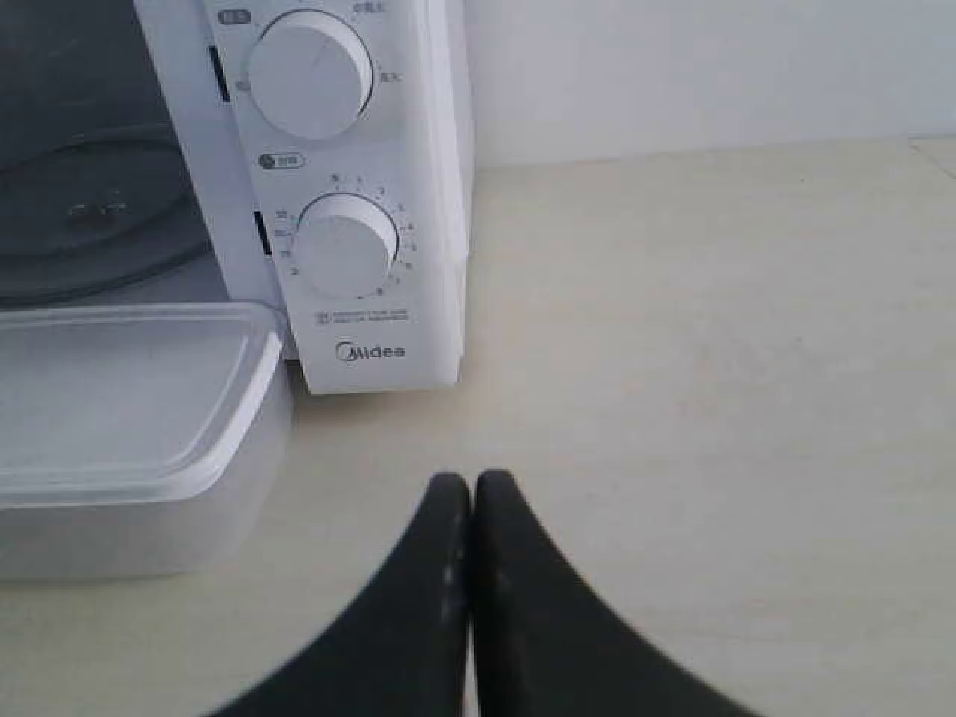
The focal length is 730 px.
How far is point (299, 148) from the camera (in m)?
0.311
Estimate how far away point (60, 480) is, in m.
0.288
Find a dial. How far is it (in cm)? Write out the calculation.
Pixel: (347, 244)
Edges: (332, 296), (357, 196)
Apparent size = √((357 − 332)² + (296 − 196)²) = 103 px
True size ≈ 4.9 cm
Depth = focal length × true size ÷ apparent size = 730 × 4.9 ÷ 103 = 34.7 cm
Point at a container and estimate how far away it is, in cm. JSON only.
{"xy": [127, 426], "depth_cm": 31.2}
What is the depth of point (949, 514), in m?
0.320
